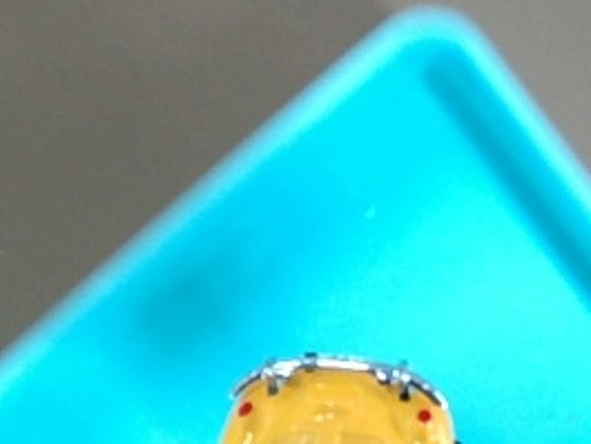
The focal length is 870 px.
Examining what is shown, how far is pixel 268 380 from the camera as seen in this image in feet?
0.52

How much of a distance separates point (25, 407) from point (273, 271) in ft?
0.37

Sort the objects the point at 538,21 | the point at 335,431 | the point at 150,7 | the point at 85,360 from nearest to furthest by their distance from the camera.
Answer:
the point at 335,431, the point at 538,21, the point at 150,7, the point at 85,360

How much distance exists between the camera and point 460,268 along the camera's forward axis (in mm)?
298

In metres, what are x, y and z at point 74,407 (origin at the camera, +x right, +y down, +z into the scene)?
(-0.083, 0.071, 0.334)

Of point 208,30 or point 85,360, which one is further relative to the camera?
point 85,360

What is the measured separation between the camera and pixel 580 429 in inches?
11.80

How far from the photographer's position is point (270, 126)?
30.0 centimetres

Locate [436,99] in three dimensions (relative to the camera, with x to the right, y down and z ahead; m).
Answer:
(0.047, -0.041, 0.291)

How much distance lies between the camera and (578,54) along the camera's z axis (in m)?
0.28

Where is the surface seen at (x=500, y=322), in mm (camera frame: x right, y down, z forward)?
(73, 36, 299)

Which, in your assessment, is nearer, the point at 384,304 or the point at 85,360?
the point at 384,304

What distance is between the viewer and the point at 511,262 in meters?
0.29

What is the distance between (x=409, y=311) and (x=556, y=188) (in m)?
0.07

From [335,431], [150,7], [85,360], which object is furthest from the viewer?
[85,360]

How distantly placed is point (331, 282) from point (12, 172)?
0.389 feet

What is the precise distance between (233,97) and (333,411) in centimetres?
17.1

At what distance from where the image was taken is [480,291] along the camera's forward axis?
0.979 ft

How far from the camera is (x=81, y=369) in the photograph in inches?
13.03

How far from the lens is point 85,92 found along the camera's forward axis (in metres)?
0.31

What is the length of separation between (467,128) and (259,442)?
0.17 metres

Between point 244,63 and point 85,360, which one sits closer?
point 244,63

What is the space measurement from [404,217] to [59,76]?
0.417 ft
